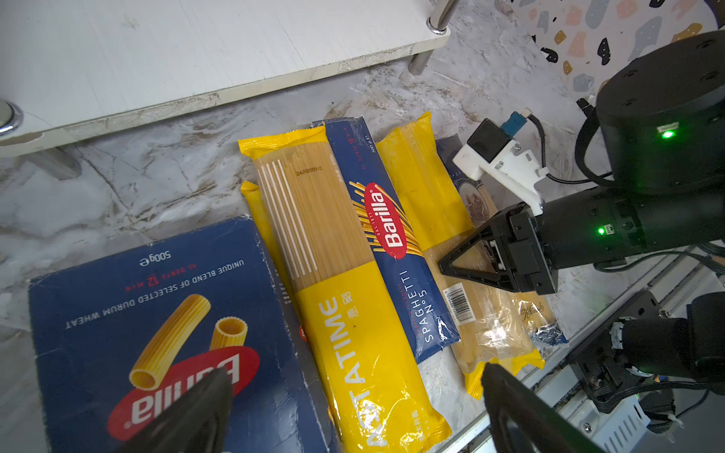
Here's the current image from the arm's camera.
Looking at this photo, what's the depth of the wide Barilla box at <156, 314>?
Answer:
17.0 centimetres
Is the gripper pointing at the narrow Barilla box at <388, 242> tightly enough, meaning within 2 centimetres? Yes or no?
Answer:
no
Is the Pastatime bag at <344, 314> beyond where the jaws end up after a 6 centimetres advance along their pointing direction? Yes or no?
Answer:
yes
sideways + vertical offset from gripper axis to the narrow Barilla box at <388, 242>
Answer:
3.2 centimetres to the right, 3.9 centimetres down
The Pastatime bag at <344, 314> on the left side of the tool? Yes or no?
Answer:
yes
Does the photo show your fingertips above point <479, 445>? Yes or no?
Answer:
yes
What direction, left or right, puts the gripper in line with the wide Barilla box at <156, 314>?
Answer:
left
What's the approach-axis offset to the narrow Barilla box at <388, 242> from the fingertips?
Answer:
17.0 centimetres
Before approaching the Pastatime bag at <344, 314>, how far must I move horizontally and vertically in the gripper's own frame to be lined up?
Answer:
1.1 centimetres to the left, 6.7 centimetres down
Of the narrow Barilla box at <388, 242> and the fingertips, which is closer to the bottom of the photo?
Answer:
the fingertips
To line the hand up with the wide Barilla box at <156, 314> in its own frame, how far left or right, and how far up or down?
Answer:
13.4 centimetres to the left, 3.3 centimetres down
